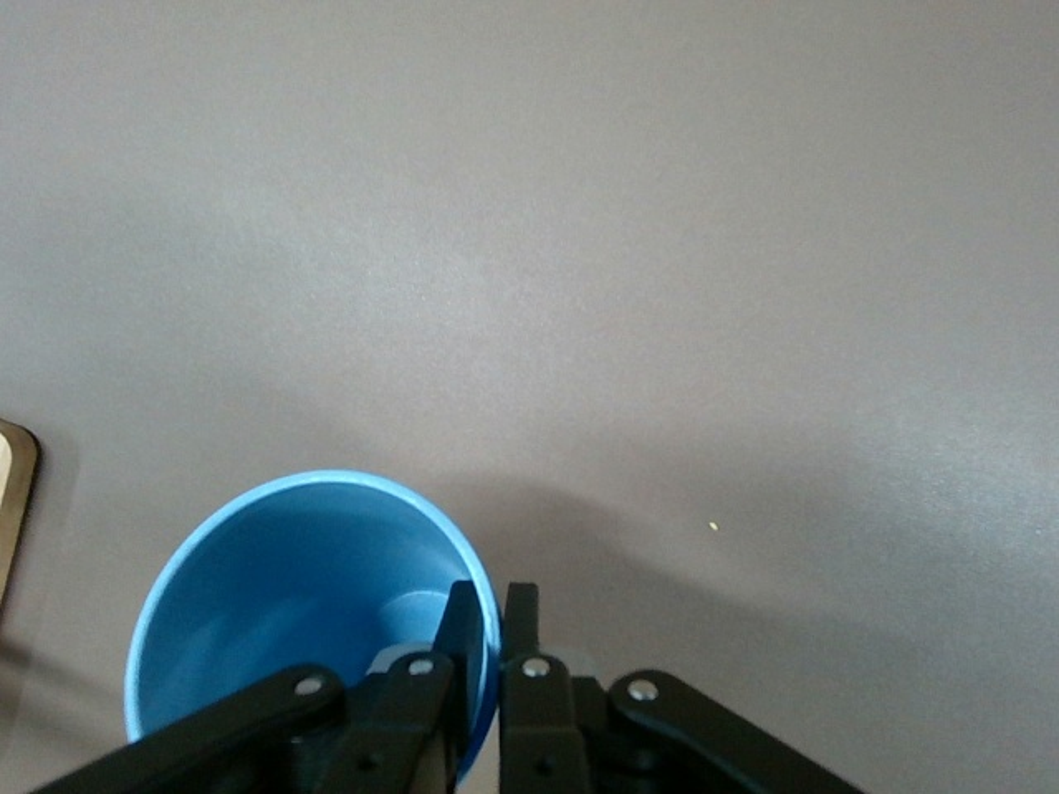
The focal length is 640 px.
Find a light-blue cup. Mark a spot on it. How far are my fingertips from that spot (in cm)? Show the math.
Where the fingertips would meet: pixel (494, 646), depth ≈ 16.4 cm
Light-blue cup: pixel (328, 569), depth ≈ 18.9 cm
Forward = object depth − fingertip depth = 18.9 − 16.4 = 2.5 cm
Right of the fingertips ≈ -5.1 cm
Down from the fingertips ≈ -1.3 cm
Straight-line distance = √(forward² + right² + down²) = √(2.5² + (-5.1)² + (-1.3)²) = 5.8 cm
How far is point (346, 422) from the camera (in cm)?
25.9
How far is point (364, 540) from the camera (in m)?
0.186
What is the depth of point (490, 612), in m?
0.139
